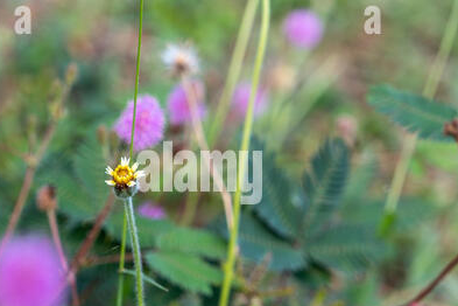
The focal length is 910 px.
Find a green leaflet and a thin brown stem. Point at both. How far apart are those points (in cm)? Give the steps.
Green leaflet: at (324, 183), depth ≈ 34.5 cm
Thin brown stem: at (30, 174), depth ≈ 32.4 cm
Gap in the image plane ≈ 10.8 cm
Depth gap = 34.5 - 32.4 = 2.1 cm
Distance = √(gap in the image plane² + depth gap²) = √(10.8² + 2.1²) = 11.0 cm
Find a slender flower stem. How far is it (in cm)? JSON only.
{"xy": [136, 272], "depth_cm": 26.5}
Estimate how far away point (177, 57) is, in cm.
35.2
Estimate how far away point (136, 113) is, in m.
0.28
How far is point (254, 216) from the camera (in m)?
0.35
